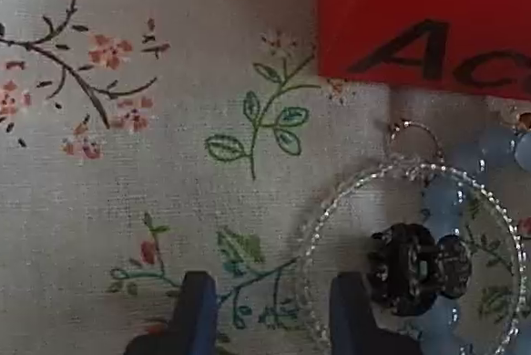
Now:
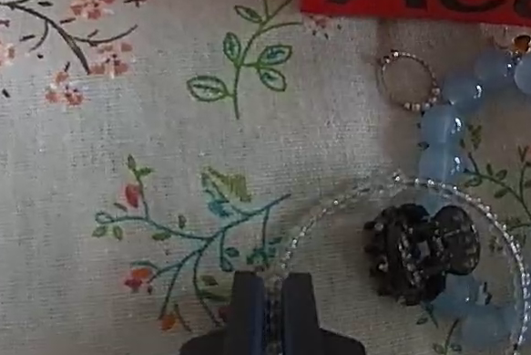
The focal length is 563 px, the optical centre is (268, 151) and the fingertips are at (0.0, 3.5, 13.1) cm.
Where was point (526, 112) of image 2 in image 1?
[523, 186]
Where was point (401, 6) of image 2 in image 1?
[417, 79]
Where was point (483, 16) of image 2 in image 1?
[491, 91]
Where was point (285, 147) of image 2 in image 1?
[297, 211]
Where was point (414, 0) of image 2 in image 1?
[430, 74]
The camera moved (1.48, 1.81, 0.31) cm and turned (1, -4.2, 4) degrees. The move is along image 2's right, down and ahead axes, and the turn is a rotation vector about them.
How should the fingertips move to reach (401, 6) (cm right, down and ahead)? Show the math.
Match in image 1: (417, 79)
Lens distortion: small
With the camera's turn undone = (417, 79) rotated by (-1, 4.2, -4) degrees = (456, 76)
Parallax in y = 76 - 6 = 70 px
Pixels from centre = 76 - 151 = -75 px
Depth = (focal length × move down - pixels from centre × move ahead) / parallax = (563 × 1.81 - (-75) × 0.31) / 70 = (1019.03 - (-23.25)) / 70 = 1042.28 / 70 = 14.9 cm
Right of the camera ≈ 3.7 cm
Down from the camera ≈ -4.0 cm
Offset = (right, down, depth) - fingertips = (3.7, -4.0, 14.9) - (0.0, 3.5, 13.1) = (3.7, -7.5, 1.8) cm
Is that point where the fingertips would close? no
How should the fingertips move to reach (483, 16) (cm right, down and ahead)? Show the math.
Match in image 1: (491, 91)
Lens distortion: noticeable, but triangulation still works here
With the camera's turn undone = (491, 91) rotated by (-1, 4.2, -4) degrees = (535, 82)
Parallax in y = 82 - 16 = 66 px
Pixels from centre = 82 - 151 = -69 px
Depth = (focal length × move down - pixels from centre × move ahead) / parallax = (563 × 1.81 - (-69) × 0.31) / 66 = (1019.03 - (-21.39)) / 66 = 1040.42 / 66 = 15.8 cm
Right of the camera ≈ 6.5 cm
Down from the camera ≈ -4.1 cm
Offset = (right, down, depth) - fingertips = (6.5, -4.1, 15.8) - (0.0, 3.5, 13.1) = (6.5, -7.6, 2.7) cm
Is that point where the fingertips would close? no
